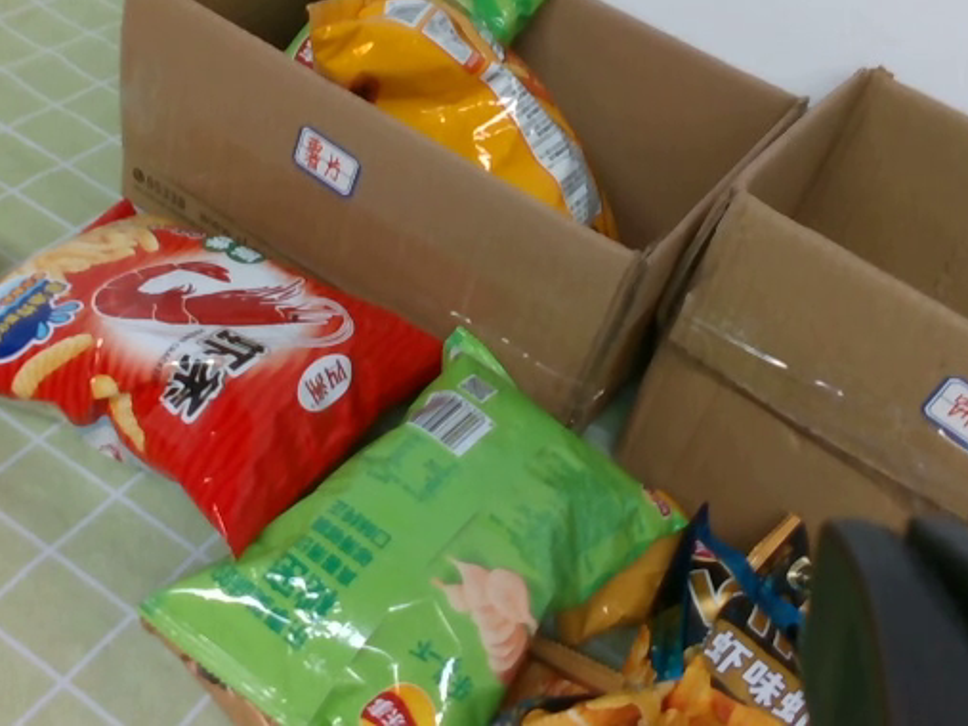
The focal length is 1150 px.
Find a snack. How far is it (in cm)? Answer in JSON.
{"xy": [237, 373], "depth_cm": 48.3}
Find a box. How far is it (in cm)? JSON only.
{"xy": [420, 234], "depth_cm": 56.3}
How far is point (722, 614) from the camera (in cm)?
49.6
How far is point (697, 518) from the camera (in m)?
0.548
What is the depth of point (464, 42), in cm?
58.5
